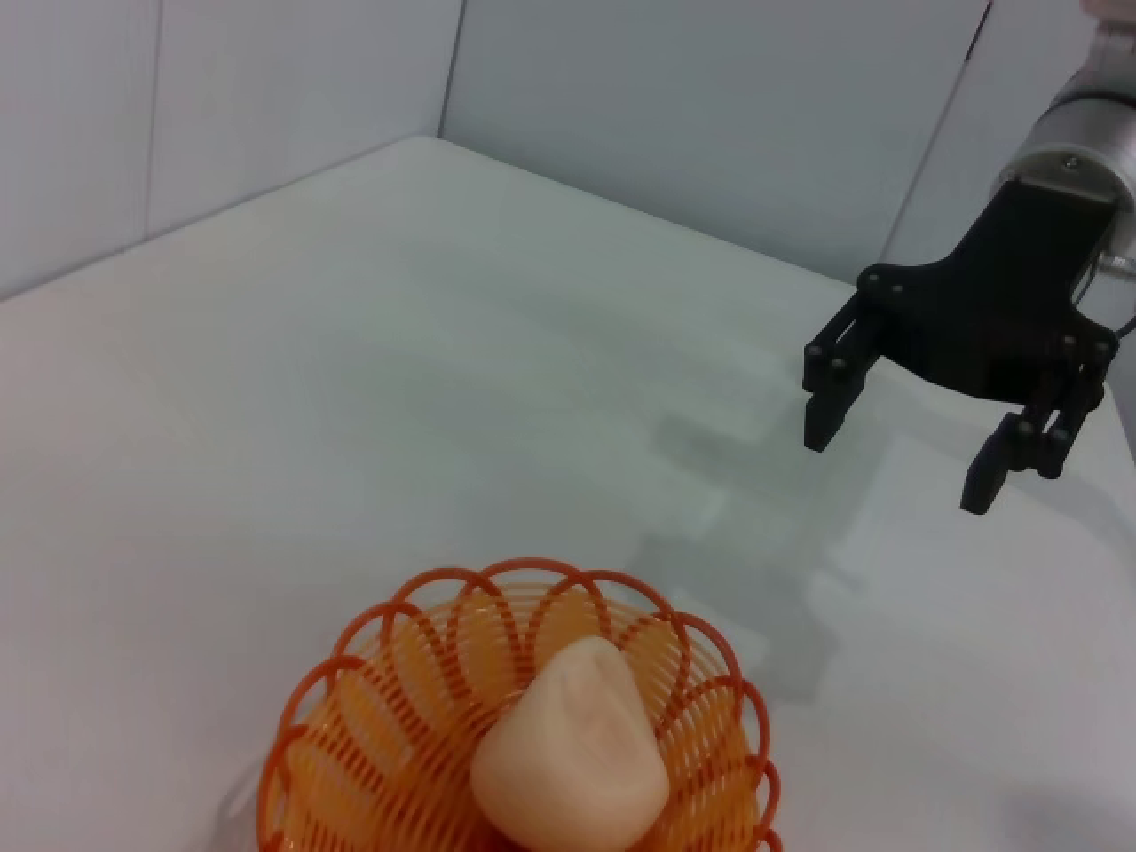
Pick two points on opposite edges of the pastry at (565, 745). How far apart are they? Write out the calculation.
True size ≈ 5.0 cm
Endpoints: (517, 704), (654, 821)
Size in the image = √((654 - 517)² + (821 - 704)²) = 180 px
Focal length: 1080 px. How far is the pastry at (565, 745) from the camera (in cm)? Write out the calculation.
Depth = focal length · true size / size in the image = 1080 · 5.0 / 180 = 30.0 cm
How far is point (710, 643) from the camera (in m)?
0.395
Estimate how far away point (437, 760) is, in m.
0.323
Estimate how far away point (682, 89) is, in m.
0.877
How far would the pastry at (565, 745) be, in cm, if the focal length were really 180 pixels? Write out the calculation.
Depth = focal length · true size / size in the image = 180 · 5.0 / 180 = 5.0 cm
